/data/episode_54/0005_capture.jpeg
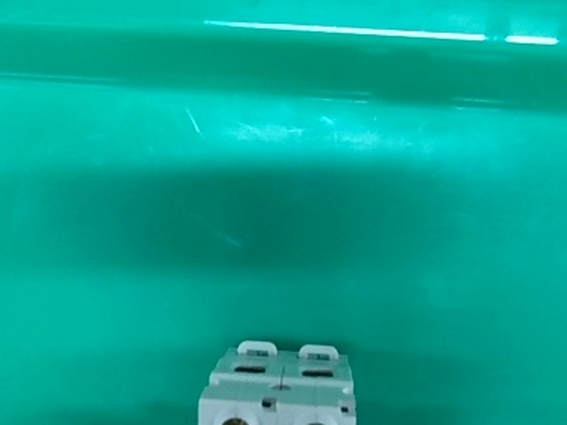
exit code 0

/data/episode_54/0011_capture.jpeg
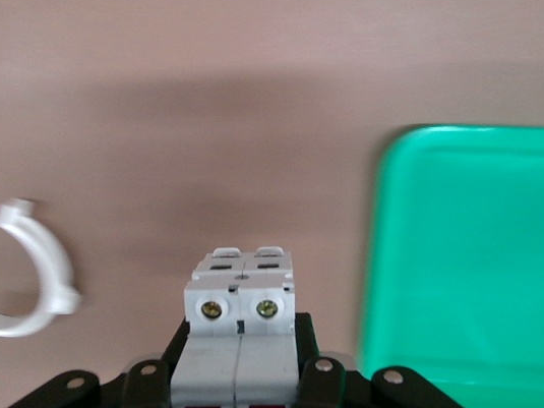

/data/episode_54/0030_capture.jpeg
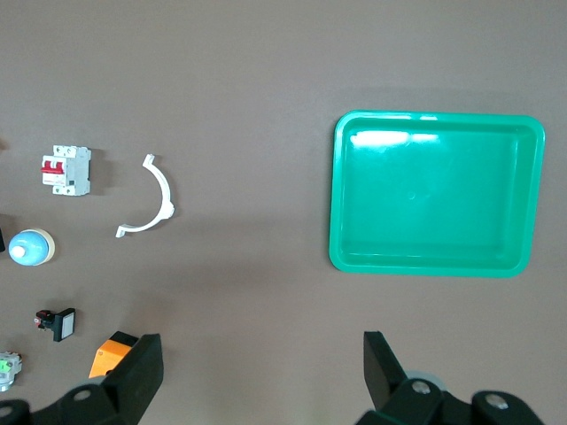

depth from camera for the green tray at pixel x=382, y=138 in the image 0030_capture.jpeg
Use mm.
Around 570 mm.

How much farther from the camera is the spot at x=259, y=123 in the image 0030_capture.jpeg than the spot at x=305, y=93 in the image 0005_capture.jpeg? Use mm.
411 mm.

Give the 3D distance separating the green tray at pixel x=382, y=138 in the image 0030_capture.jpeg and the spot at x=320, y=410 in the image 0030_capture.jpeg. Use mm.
Around 513 mm.

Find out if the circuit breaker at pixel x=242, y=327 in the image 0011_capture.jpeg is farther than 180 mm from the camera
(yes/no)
No.

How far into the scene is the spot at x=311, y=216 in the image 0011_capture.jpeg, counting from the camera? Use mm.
Around 329 mm.

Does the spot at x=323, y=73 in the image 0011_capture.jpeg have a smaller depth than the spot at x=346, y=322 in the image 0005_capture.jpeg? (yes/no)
No.

